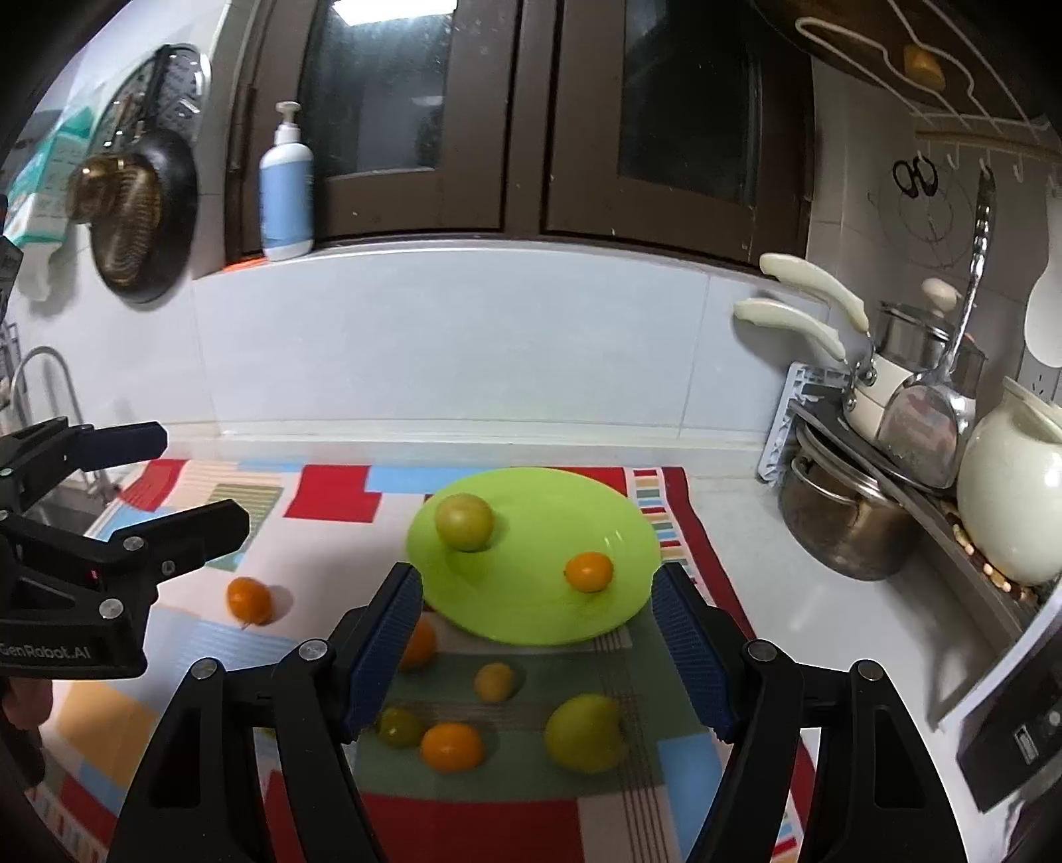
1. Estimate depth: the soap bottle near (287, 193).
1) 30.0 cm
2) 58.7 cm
1)
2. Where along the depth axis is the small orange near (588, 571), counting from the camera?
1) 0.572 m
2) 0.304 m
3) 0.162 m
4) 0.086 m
2)
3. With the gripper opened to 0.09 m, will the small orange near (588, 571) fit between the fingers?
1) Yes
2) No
1)
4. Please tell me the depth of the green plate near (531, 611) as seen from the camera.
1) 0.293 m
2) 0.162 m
1)
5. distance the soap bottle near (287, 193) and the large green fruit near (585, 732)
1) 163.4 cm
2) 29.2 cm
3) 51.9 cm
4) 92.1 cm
3)
